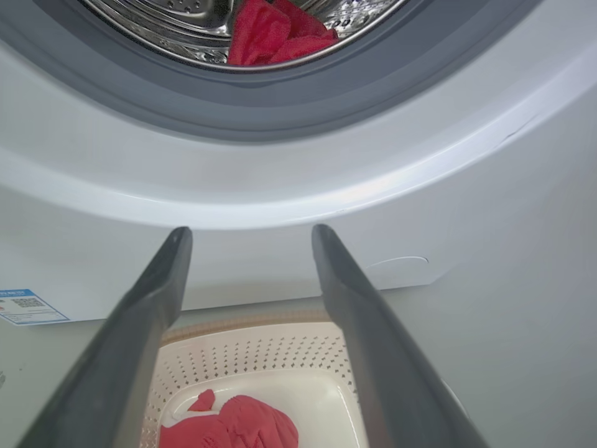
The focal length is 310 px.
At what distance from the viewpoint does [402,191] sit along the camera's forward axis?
0.928 ft

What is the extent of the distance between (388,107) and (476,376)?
437 millimetres

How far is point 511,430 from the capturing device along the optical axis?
43.8cm

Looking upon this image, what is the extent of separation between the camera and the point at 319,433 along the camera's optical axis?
38.7 cm

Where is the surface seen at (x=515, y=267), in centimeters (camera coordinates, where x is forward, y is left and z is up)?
(61.1, -39.9, -8.0)

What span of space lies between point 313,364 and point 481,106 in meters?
0.336

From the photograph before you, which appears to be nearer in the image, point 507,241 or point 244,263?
point 244,263

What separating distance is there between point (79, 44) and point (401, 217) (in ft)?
0.955

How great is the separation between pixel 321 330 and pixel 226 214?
0.548ft

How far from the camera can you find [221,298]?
0.401 m

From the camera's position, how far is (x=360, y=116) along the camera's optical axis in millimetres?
227

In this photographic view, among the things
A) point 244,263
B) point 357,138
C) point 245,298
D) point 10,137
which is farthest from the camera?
point 245,298

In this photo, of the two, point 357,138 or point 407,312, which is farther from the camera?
point 407,312

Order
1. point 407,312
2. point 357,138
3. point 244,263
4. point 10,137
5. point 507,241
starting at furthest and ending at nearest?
point 507,241
point 407,312
point 244,263
point 357,138
point 10,137

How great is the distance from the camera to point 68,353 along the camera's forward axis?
1.237 ft

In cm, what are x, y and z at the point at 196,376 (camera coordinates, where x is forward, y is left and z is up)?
(36.5, 12.5, -18.6)

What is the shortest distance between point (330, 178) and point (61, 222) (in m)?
0.224

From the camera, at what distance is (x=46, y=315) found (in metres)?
0.346

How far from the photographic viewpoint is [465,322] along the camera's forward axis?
20.63 inches

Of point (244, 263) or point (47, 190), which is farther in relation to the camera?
point (244, 263)

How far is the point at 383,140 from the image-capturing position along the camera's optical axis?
0.837ft

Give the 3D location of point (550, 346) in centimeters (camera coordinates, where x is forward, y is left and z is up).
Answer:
(52.3, -39.6, -19.4)

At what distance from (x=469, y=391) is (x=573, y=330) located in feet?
0.784
